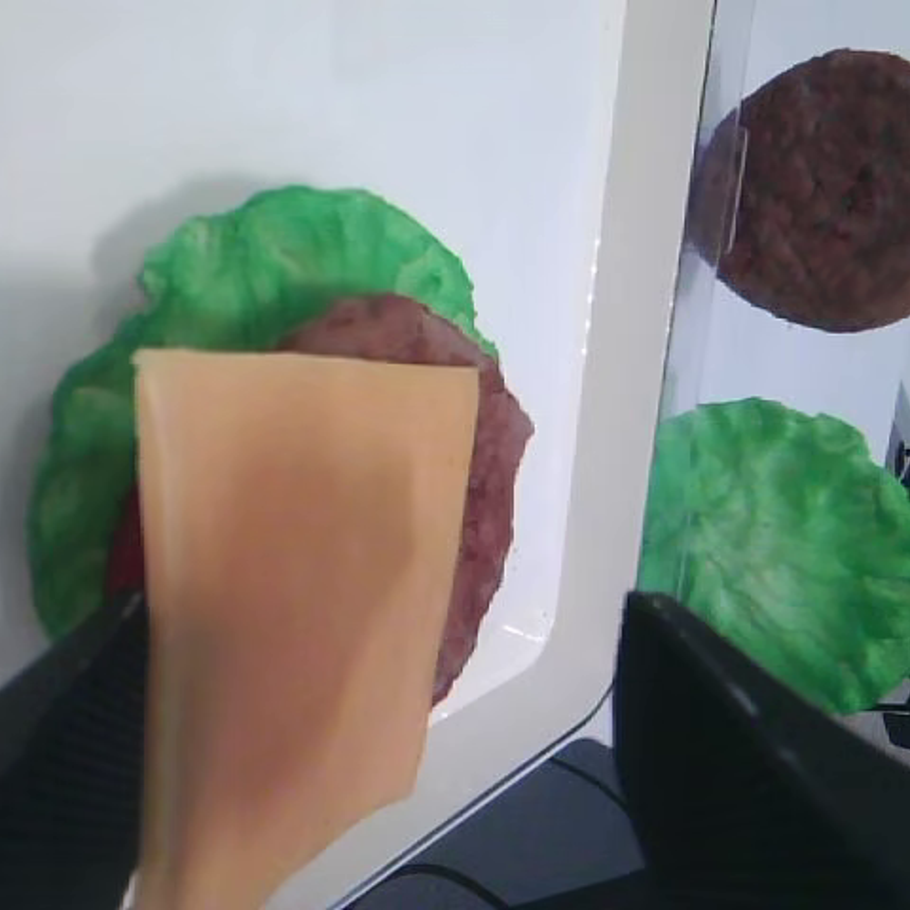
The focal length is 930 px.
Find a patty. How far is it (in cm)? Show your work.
Location: (869, 160)
Opposite edges: (842, 330), (879, 54)
Span in pixels = √((879 - 842)² + (330 - 54)²) = 278 px
Physical span ≈ 8.4 cm
Depth = focal length · physical span / span in pixels = 930 · 8.4 / 278 = 28.1 cm
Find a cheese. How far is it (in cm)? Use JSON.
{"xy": [304, 478], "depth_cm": 13.4}
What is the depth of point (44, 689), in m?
0.089
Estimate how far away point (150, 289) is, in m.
0.150
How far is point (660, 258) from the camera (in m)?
0.285
